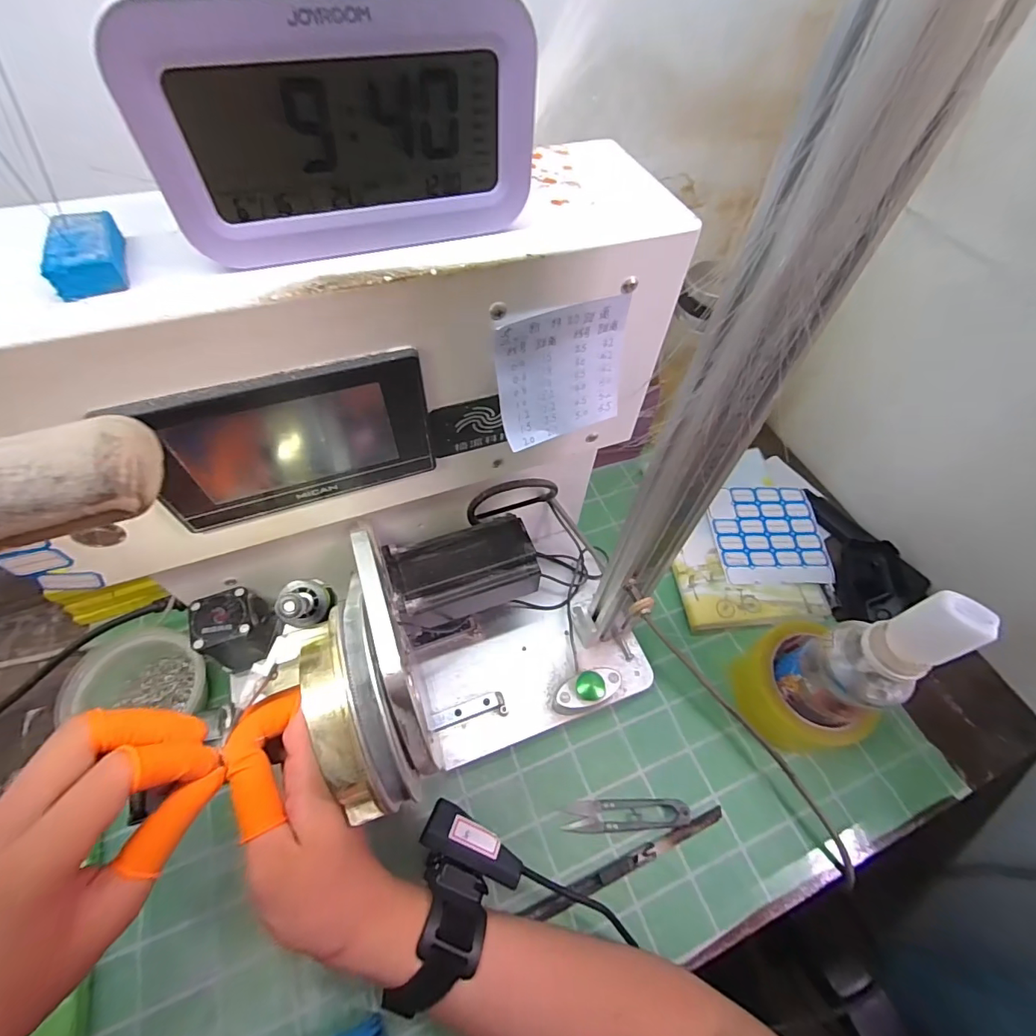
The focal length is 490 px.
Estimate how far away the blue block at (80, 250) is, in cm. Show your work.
Opposite edges: (84, 212), (84, 299)
True span ~ 3.3 cm
Apparent span = 299 - 212 = 87 px
Distance from the camera = focal length * true span / apparent span = 490 * 3.3 / 87 = 18.6 cm
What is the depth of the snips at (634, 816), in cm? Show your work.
Opposite edges: (563, 815), (690, 813)
True span ~ 10.1 cm
Apparent span = sqrt((690 - 563)**2 + (815 - 813)**2) = 127 px
Distance from the camera = focal length * true span / apparent span = 490 * 10.1 / 127 = 39.0 cm
